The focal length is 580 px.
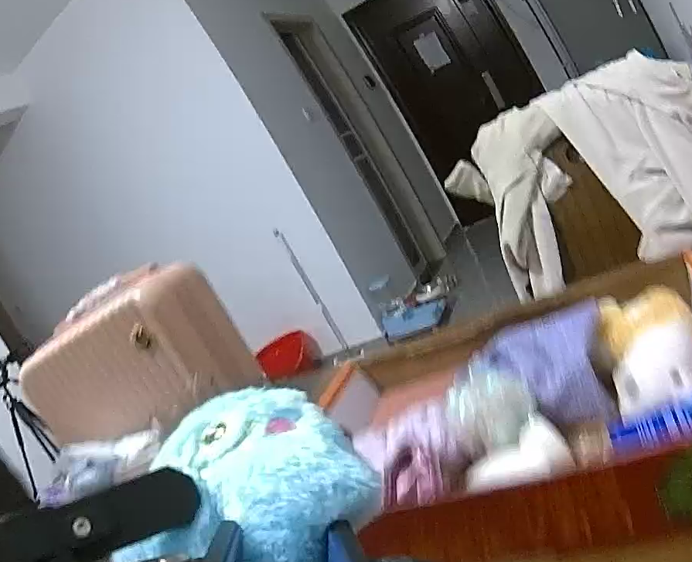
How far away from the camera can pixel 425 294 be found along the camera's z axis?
3276 mm

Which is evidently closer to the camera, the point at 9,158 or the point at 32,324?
the point at 9,158

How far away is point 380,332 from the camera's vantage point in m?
3.081

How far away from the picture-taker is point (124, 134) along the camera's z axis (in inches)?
122.39

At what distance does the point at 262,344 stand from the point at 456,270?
1446 mm

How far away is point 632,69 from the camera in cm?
96.5

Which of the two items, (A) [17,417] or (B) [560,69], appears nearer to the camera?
(A) [17,417]

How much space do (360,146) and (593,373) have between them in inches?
146.85

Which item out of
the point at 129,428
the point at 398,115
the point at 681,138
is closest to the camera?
the point at 129,428

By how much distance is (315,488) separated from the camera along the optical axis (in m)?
0.130

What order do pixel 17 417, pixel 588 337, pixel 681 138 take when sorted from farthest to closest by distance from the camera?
pixel 17 417, pixel 681 138, pixel 588 337

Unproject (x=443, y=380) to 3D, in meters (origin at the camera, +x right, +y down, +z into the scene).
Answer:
(0.087, 0.086, 0.500)

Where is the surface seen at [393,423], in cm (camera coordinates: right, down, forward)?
(3.8, 11.1, 44.5)

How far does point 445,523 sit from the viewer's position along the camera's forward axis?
29.0 centimetres

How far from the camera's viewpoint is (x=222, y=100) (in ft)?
9.389

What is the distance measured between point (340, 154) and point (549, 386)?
3264mm

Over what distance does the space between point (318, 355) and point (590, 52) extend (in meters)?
2.231

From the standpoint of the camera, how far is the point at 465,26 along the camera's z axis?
4.331m

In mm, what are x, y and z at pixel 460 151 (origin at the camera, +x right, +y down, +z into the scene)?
(964, -1114, 4720)

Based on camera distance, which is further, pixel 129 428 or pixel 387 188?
pixel 387 188

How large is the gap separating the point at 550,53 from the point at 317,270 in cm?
275.8

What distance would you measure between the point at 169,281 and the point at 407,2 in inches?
174.48

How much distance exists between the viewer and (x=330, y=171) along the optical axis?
330.6cm
